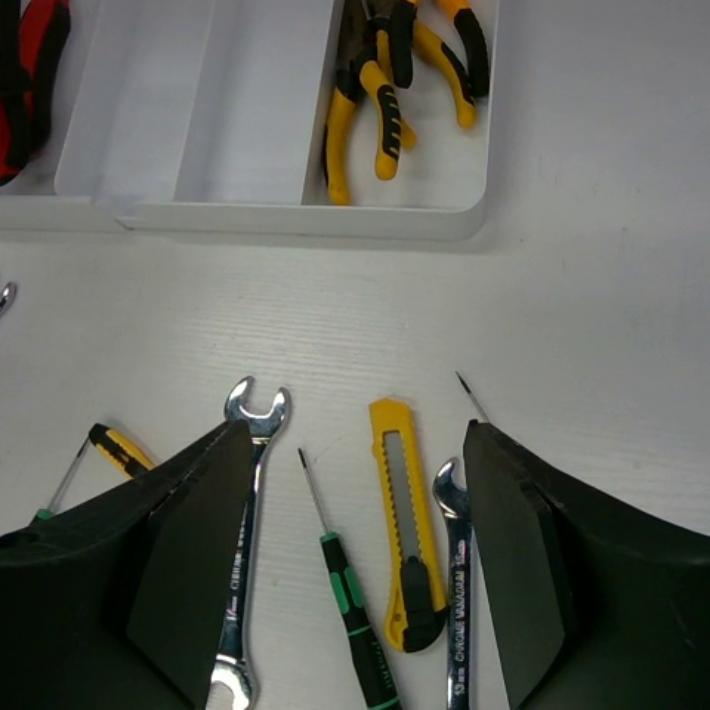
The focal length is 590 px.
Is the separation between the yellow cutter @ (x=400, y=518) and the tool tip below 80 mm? Nope
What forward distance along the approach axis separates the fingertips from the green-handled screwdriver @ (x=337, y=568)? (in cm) 3.0
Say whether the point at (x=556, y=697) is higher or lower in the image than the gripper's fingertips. Lower
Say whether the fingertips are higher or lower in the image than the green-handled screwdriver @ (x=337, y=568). Higher
